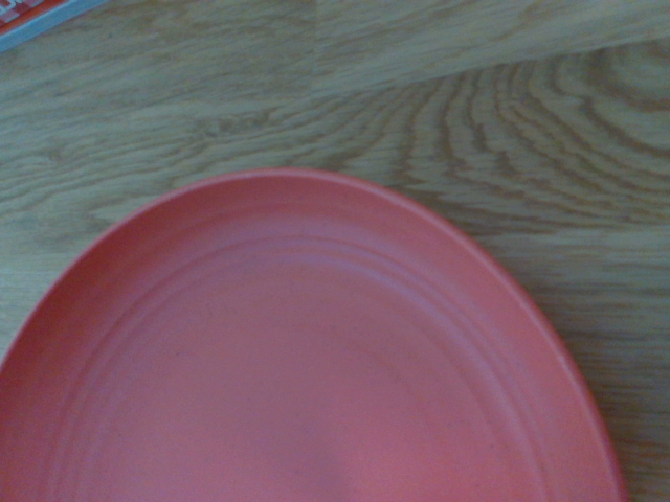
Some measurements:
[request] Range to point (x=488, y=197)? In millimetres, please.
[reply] approx. 179 millimetres
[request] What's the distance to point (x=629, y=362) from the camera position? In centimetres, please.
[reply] approx. 15.6 centimetres
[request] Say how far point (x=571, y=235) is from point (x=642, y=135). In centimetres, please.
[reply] approx. 3.1 centimetres
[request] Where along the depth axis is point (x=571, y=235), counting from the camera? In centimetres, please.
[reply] approx. 16.7 centimetres
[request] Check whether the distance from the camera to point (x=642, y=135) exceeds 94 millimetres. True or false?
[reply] true
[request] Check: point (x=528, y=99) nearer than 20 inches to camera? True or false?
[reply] true
